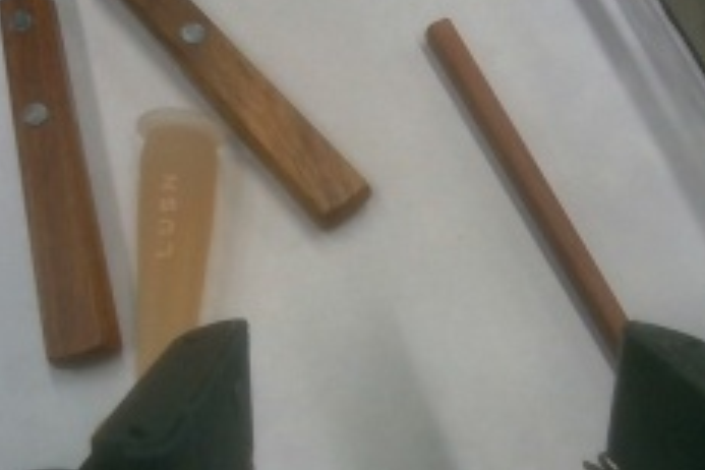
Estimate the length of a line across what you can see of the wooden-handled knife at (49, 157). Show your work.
Actual size ~ 1.4 cm
Edge pixels: (21, 161), (82, 153)
Size in pixels = sqrt((82 - 21)**2 + (161 - 153)**2) = 62 px
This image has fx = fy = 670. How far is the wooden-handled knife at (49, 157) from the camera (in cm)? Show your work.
Distance from the camera = focal length * actual size / size in pixels = 670 * 1.4 / 62 = 15.1 cm
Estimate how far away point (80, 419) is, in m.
0.151
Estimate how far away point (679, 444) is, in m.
0.082
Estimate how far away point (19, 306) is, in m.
0.157
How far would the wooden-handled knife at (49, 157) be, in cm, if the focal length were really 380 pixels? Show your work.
Distance from the camera = focal length * actual size / size in pixels = 380 * 1.4 / 62 = 8.6 cm
